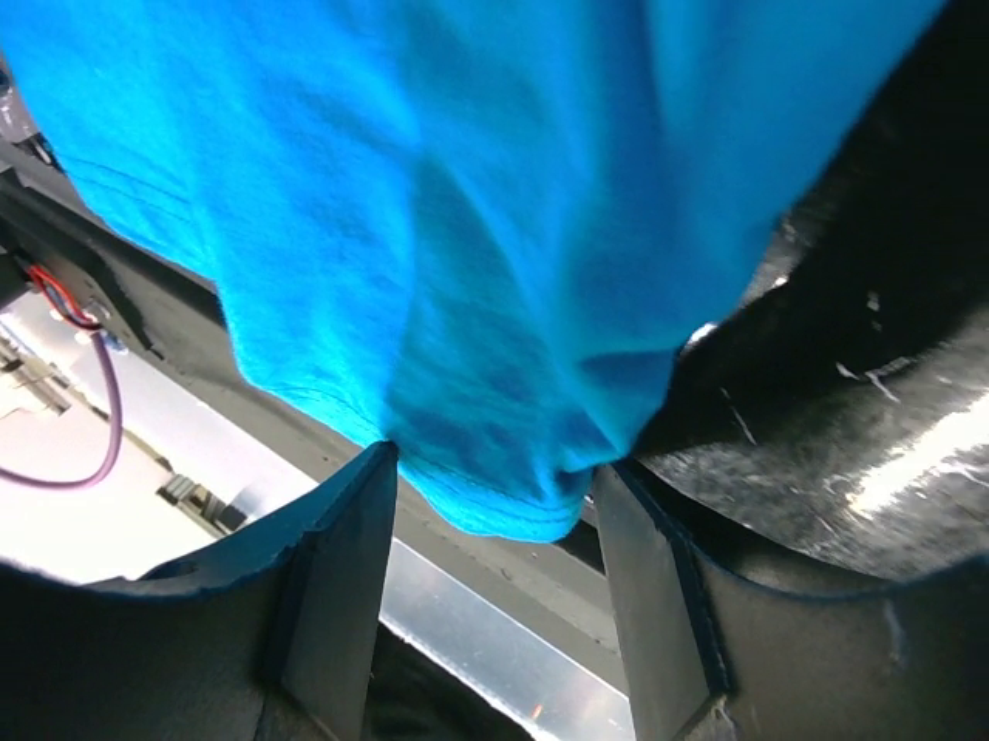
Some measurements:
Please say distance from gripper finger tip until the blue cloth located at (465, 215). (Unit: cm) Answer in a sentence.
The straight-line distance between the gripper tips and the blue cloth is 7.4 centimetres.
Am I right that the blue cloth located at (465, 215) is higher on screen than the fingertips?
Yes.
